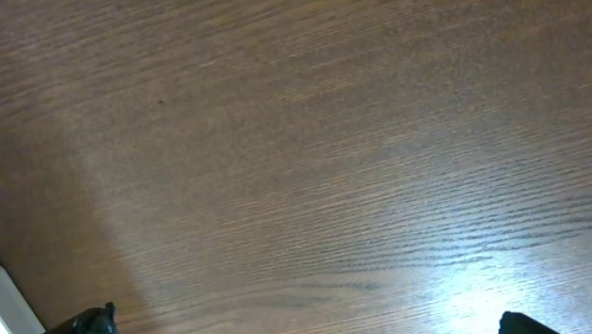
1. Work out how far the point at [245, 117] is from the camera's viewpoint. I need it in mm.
~242 mm
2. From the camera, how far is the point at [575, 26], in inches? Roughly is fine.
~9 in
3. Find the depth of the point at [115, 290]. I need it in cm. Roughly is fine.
~28 cm
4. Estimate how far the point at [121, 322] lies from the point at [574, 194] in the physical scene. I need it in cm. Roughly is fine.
~32 cm
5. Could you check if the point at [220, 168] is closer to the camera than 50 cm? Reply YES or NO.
YES
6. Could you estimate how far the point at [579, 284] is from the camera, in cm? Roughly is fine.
~26 cm
